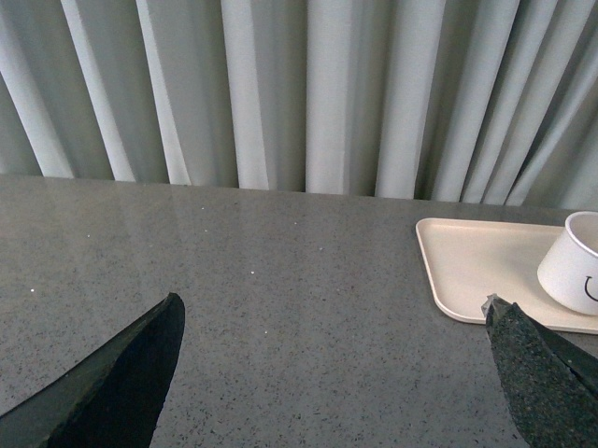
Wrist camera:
Input: How far in the gripper's pointing direction does the mug at (x=567, y=271) lie beyond the fingertips? Measure in mm. Tell me briefly.
Output: 255 mm forward.
Input: How far do I need to slide sideways to line up with the mug at (x=567, y=271)? Measure in mm. Tell me briefly.
Output: Probably 291 mm to the right.
